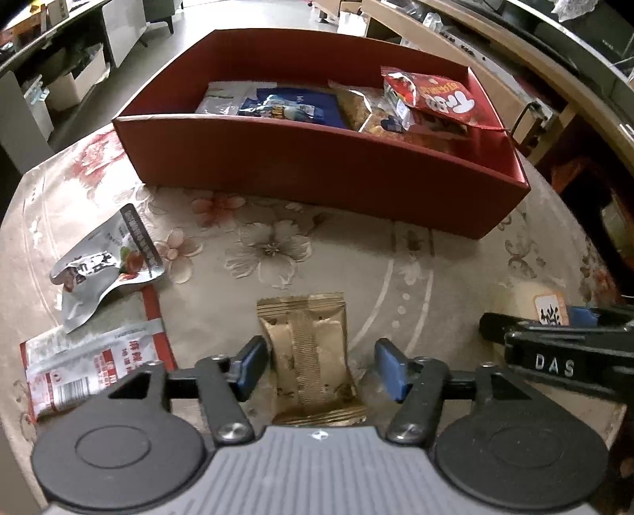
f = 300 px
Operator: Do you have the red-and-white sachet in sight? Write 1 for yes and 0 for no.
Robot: 1
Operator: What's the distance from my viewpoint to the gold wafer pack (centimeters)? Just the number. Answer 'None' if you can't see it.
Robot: 14.4
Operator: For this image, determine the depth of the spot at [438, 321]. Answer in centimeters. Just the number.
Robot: 18.3
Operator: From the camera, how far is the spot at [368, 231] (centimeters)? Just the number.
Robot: 20.6
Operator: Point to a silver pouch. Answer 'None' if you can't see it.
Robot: [103, 269]
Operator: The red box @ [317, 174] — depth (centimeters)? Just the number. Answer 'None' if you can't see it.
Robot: 17.9
